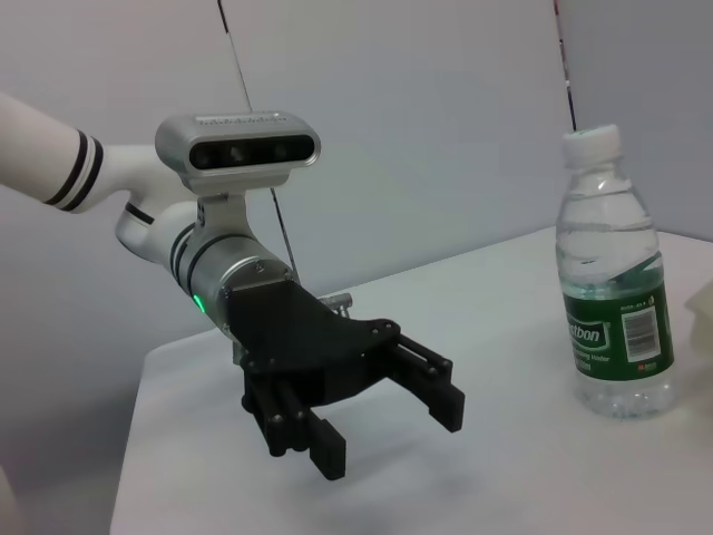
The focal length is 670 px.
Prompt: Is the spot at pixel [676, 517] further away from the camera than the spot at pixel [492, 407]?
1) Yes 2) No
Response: 2

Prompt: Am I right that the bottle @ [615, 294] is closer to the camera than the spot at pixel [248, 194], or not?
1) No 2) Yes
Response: 2

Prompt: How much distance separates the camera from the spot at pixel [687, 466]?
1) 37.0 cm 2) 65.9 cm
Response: 1

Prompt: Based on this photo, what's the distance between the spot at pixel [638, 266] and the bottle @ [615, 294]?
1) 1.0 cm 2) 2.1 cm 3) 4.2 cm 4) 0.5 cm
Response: 2

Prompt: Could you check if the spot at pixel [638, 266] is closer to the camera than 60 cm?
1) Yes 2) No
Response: 1

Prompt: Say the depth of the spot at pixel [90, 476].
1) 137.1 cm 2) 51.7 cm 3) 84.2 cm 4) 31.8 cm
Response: 3

